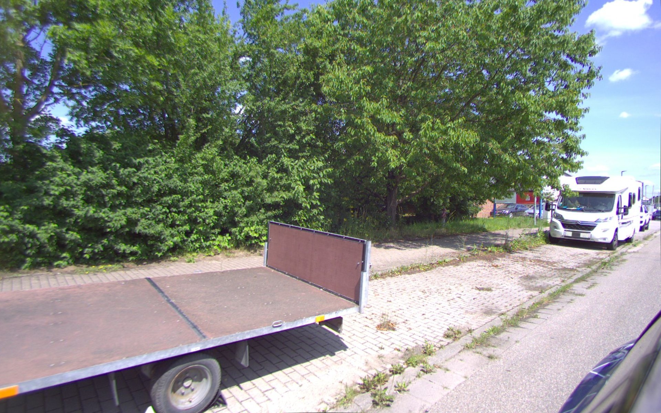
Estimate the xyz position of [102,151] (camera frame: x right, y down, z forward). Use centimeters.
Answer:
(-394, -86, 602)

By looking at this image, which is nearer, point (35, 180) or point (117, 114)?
point (35, 180)

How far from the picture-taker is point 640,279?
7.22 m

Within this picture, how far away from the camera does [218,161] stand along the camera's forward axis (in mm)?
8444

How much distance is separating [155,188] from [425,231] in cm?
1047

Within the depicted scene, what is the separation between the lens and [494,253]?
986cm

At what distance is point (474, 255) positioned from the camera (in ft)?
30.5

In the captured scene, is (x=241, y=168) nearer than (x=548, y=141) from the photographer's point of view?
Yes

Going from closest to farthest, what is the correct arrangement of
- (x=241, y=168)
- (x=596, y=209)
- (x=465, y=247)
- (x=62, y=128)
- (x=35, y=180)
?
(x=35, y=180)
(x=62, y=128)
(x=241, y=168)
(x=465, y=247)
(x=596, y=209)

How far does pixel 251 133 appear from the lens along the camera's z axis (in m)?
9.53

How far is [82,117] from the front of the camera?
34.7 ft

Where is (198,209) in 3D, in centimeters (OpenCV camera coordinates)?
(-277, 14, 741)

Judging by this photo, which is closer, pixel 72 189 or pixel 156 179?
pixel 72 189

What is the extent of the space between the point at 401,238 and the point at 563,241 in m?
7.54

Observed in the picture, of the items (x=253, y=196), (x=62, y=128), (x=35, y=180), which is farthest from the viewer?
(x=253, y=196)

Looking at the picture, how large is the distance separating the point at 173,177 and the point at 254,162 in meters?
2.45

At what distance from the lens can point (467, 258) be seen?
348 inches

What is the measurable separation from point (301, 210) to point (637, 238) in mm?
17291

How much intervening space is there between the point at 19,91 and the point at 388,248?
28.8ft

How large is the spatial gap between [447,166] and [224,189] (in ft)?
21.2

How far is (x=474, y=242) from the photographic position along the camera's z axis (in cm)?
1161

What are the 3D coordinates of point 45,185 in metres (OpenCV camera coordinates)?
(-4.59, -0.27, 5.59)

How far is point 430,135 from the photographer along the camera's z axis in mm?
8217
